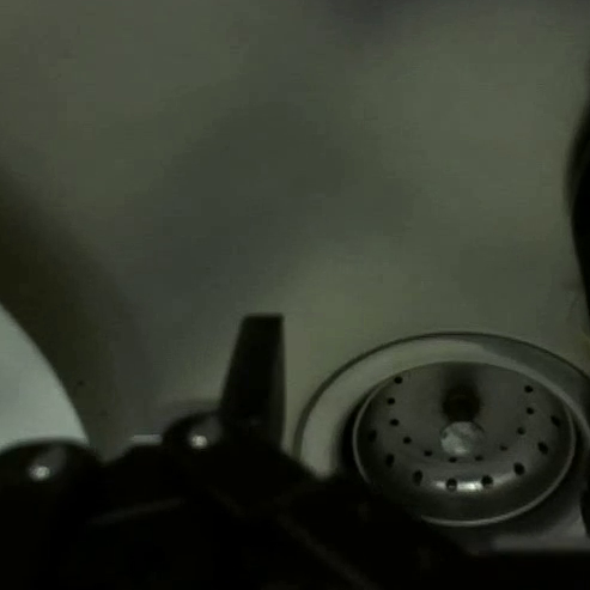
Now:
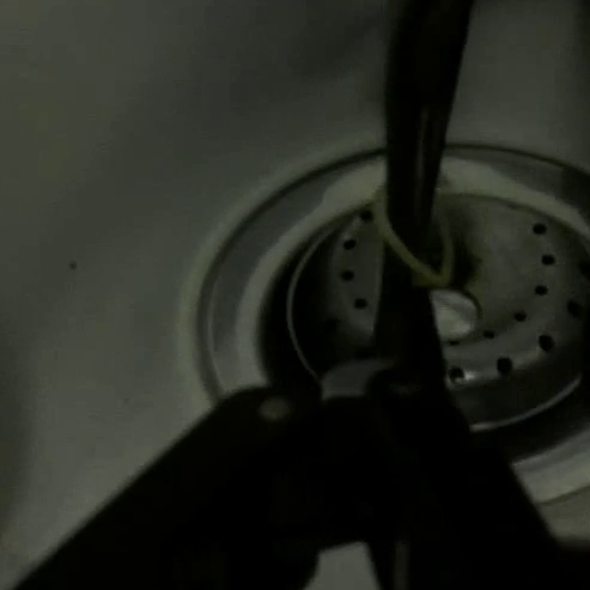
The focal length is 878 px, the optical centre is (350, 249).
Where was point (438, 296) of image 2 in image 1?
[454, 425]
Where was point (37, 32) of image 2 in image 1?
[270, 228]
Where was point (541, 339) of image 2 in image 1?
[515, 465]
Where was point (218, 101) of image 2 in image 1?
[366, 286]
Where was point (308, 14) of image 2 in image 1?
[437, 251]
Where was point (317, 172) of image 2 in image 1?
[413, 338]
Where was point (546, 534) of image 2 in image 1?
on the gripper
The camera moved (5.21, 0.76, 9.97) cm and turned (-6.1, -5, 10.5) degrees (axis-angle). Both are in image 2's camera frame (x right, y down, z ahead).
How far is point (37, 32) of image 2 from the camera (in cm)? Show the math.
In image 1: (270, 228)
Lens distortion: small
Corrected for the turn = (270, 228) rotated by (6.1, 5, -10.5) degrees = (335, 143)
Parallax in x = 335 - 37 = 298 px
Pixels from centre = 335 - 350 = -15 px
Depth = (focal length · move right - pixels from centre · move ahead) / parallax = (878 · 5.21 - (-15) · 9.97) / 298 = (4574.38 - (-149.55)) / 298 = 4723.93 / 298 = 15.9 cm
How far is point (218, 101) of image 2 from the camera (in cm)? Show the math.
In image 1: (366, 286)
Lens distortion: small
Corrected for the turn = (366, 286) rotated by (6.1, 5, -10.5) degrees = (441, 182)
Parallax in x = 441 - 218 = 223 px
Pixels from centre = 441 - 350 = 91 px
Depth = (focal length · move right - pixels from centre · move ahead) / parallax = (878 · 5.21 - 91 · 9.97) / 223 = (4574.38 - 907.27) / 223 = 3667.11 / 223 = 16.4 cm
